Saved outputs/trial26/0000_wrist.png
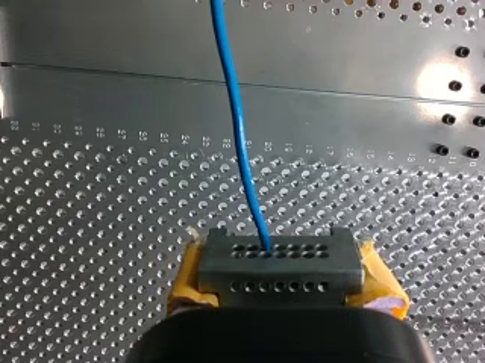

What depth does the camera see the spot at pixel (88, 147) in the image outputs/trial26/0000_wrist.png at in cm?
It's 45 cm away.
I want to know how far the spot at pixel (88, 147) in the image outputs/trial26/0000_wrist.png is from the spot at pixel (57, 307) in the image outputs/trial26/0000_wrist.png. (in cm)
The distance is about 19 cm.
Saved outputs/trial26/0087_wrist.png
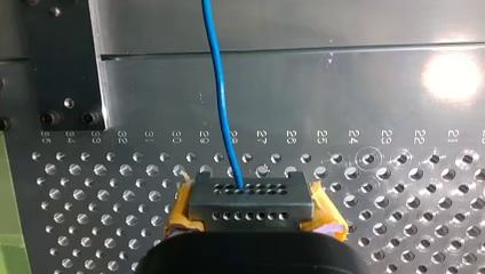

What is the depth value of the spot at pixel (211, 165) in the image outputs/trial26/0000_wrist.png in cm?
I'd say 45 cm.
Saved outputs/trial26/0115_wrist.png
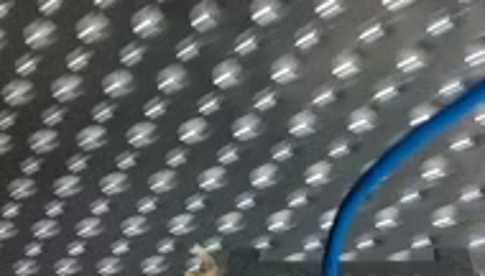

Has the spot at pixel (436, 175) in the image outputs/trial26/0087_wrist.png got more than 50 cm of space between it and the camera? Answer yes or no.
no
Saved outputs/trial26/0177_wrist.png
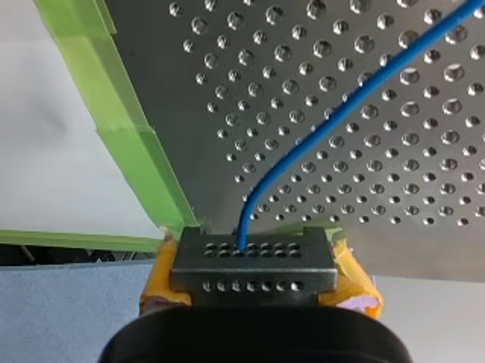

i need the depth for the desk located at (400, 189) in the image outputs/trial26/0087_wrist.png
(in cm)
The desk located at (400, 189) in the image outputs/trial26/0087_wrist.png sits about 23 cm away.
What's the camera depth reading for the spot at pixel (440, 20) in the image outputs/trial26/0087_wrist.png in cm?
Roughly 20 cm.
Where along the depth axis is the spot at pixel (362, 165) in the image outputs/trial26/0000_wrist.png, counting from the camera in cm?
That's 44 cm.
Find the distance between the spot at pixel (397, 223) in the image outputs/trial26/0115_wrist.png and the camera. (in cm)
Approximately 26 cm.
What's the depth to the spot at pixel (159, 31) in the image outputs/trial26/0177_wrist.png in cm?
Roughly 25 cm from the viewpoint.
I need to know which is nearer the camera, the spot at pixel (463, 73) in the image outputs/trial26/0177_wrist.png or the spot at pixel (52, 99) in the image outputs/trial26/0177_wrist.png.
The spot at pixel (463, 73) in the image outputs/trial26/0177_wrist.png, by the look of it.
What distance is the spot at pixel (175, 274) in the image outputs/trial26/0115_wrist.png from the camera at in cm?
Close to 31 cm.
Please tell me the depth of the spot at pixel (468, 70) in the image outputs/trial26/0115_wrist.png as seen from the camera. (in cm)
The camera is 22 cm from the spot at pixel (468, 70) in the image outputs/trial26/0115_wrist.png.
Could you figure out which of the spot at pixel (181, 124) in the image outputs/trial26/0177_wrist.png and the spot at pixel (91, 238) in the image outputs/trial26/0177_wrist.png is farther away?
The spot at pixel (91, 238) in the image outputs/trial26/0177_wrist.png is the more distant one.
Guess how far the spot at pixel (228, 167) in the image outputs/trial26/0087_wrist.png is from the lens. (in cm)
Looks like 24 cm.
